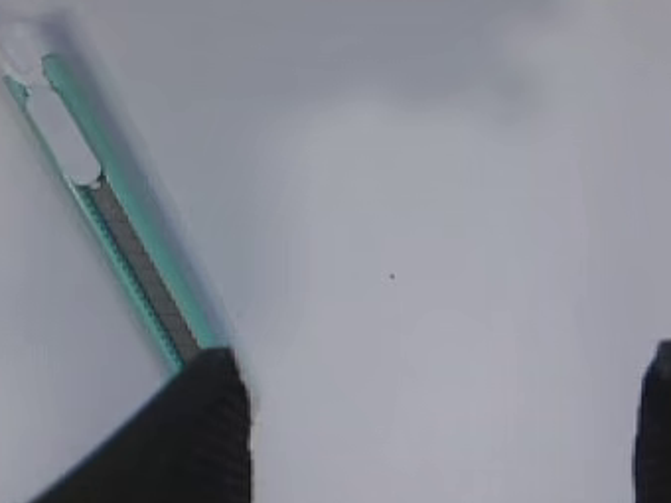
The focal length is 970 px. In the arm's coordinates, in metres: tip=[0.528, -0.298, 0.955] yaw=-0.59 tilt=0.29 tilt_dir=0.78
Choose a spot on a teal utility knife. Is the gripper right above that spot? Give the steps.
Teal utility knife: pixel (64, 119)
Where the gripper would land: (393, 176)
Offset right in the picture ≈ -0.089 m
Offset up in the picture ≈ 0.018 m
Picture right, in the arm's axes = (cos(yaw), sin(yaw)) = (cos(-0.59), sin(-0.59)) = (0.831, -0.556)
Picture up, in the arm's axes = (-sin(yaw), cos(yaw)) = (0.556, 0.831)
Move = offset right · picture right + offset up · picture up = -0.089 · (0.831, -0.556) + 0.018 · (0.556, 0.831) = (-0.064, 0.064) m
Goal = tip + move = (0.528, -0.298) + (-0.064, 0.064) = (0.464, -0.234) m
Distance to move = √((-0.064)² + 0.064²) = 0.091 m
Lined up (within 0.02 m)? 0.091 ≥ 0.02, so no
